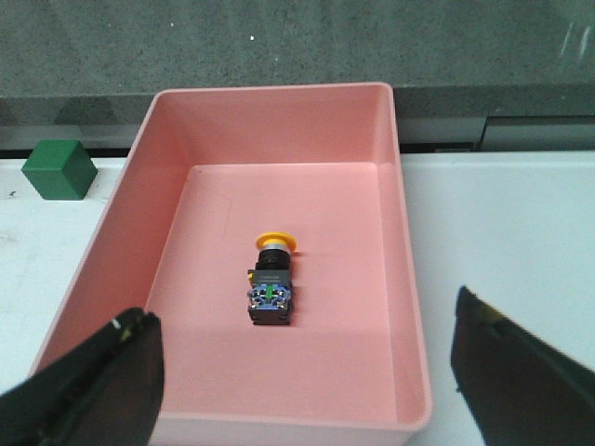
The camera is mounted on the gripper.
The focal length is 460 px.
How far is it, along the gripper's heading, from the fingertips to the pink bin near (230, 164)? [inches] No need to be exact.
17 in

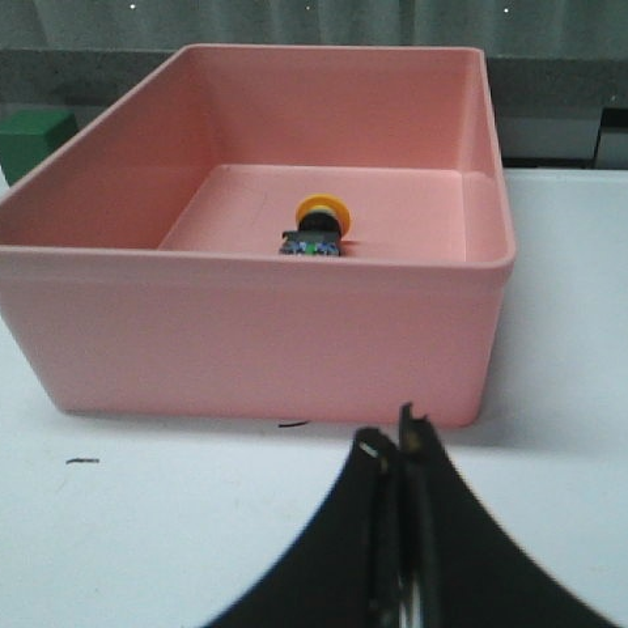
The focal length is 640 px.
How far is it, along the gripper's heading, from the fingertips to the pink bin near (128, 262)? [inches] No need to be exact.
6 in

